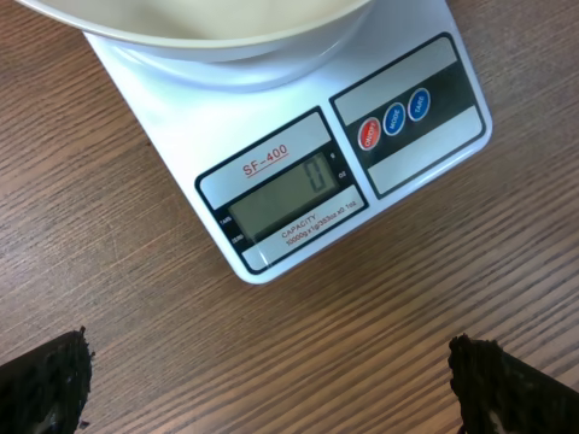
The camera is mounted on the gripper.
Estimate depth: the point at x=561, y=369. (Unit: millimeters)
244 mm
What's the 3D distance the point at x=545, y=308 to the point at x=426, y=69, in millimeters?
162 mm
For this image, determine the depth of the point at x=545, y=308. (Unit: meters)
0.238 m
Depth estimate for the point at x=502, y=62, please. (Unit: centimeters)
21.6 cm
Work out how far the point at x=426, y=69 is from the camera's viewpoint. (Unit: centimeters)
18.8 cm
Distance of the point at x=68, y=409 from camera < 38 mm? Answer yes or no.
no
